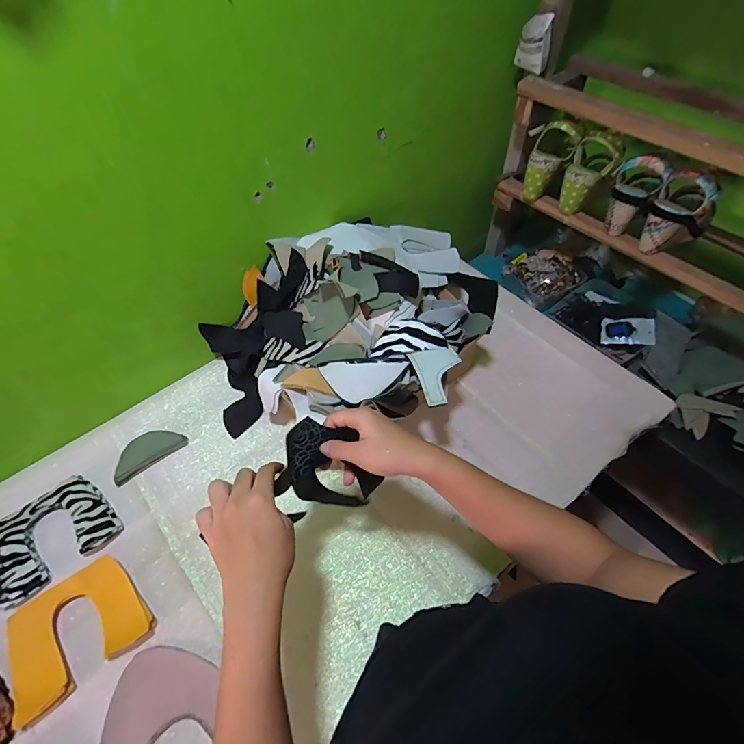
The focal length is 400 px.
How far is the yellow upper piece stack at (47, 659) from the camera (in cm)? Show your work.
Edges: (14, 724), (154, 617)
Actual size across the view ≈ 22.3 cm
Apparent size = √((154 - 14)² + (724 - 617)²) = 176 px
Distance from the camera = focal length × actual size / apparent size = 400 × 22.3 / 176 = 50.7 cm
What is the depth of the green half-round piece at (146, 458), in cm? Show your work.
Edges: (114, 483), (187, 437)
Actual size across the view ≈ 14.2 cm
Apparent size = √((187 - 114)² + (483 - 437)²) = 86 px
Distance from the camera = focal length × actual size / apparent size = 400 × 14.2 / 86 = 66.0 cm
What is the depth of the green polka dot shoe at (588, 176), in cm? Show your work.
Edges: (609, 134), (568, 215)
Actual size across the view ≈ 17.6 cm
Apparent size = √((609 - 568)² + (215 - 134)²) = 91 px
Distance from the camera = focal length × actual size / apparent size = 400 × 17.6 / 91 = 77.4 cm
